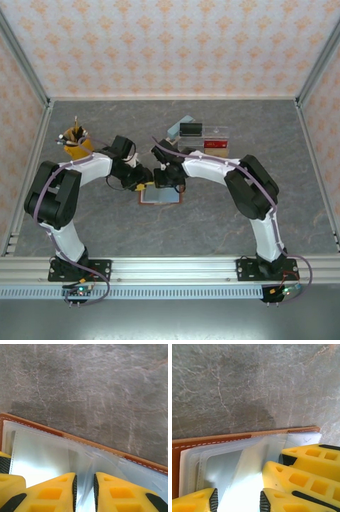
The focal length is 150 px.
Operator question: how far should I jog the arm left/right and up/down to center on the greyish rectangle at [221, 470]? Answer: 1.2 cm left / 0.9 cm up
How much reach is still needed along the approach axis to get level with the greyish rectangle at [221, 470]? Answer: 1.2 cm
